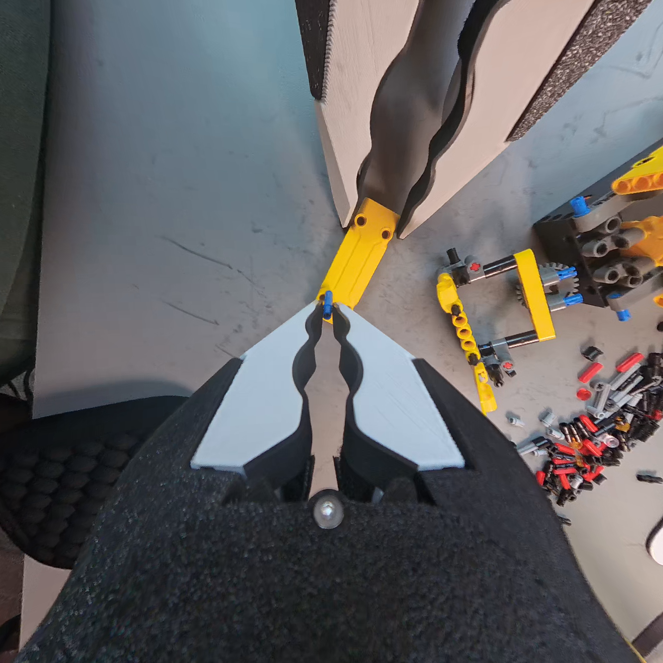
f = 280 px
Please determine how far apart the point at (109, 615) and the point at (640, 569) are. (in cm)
42.0
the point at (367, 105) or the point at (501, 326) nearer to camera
point at (367, 105)
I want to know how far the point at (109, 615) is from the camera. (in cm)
4.0
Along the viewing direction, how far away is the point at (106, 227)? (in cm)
15.9
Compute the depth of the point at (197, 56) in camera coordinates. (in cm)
13.7
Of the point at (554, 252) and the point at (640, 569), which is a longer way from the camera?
point at (640, 569)
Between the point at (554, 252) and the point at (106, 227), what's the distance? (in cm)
25.7
